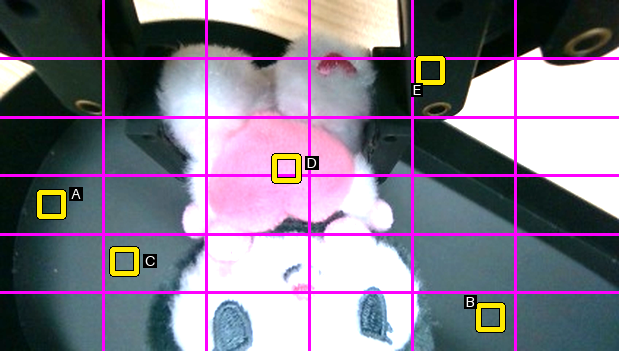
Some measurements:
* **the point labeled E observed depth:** 58 millimeters.
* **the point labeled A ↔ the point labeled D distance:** 118 millimeters.
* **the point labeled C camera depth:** 122 millimeters.
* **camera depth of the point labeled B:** 121 millimeters.
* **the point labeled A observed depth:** 123 millimeters.
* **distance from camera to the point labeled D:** 55 millimeters.
